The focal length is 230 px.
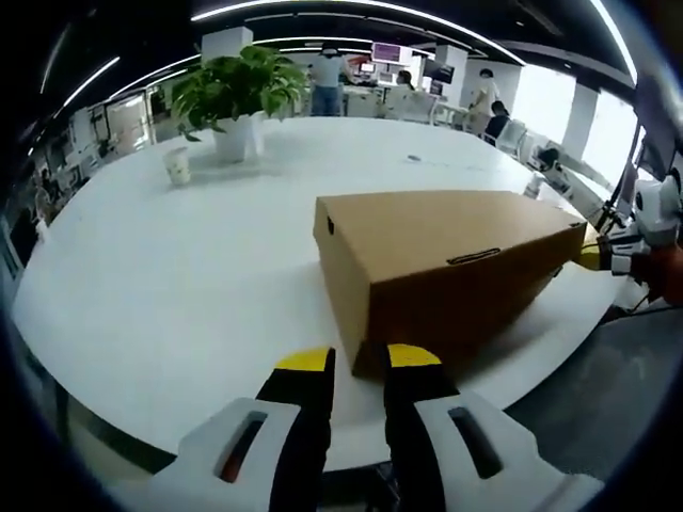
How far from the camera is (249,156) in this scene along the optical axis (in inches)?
20.43

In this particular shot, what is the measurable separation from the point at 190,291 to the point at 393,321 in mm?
248

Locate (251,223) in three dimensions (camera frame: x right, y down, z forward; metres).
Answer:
(-0.156, -0.037, 0.329)

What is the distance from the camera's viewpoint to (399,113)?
95.55 inches

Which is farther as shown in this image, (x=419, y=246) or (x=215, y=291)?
(x=215, y=291)

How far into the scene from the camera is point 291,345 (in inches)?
7.80

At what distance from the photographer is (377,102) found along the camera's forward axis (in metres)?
2.786

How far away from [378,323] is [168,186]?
24.13 inches

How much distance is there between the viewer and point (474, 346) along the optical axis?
204 millimetres

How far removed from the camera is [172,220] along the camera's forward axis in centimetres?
32.5

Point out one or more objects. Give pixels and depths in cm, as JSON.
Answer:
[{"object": "potted plant", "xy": [236, 91], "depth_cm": 36.3}, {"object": "paper cup", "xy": [176, 165], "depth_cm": 38.8}, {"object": "brown cardboard shoe box", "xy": [448, 267], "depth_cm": 11.5}, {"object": "white table", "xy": [160, 299], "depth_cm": 20.8}]

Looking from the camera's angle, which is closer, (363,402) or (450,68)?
(363,402)

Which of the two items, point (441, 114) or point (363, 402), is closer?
point (363, 402)

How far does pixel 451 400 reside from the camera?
0.056 meters

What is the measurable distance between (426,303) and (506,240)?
7.9 cm

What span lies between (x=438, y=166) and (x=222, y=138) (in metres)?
0.580

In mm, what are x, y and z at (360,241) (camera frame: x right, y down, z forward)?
(6, -3, 133)

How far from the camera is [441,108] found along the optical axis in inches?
127.66
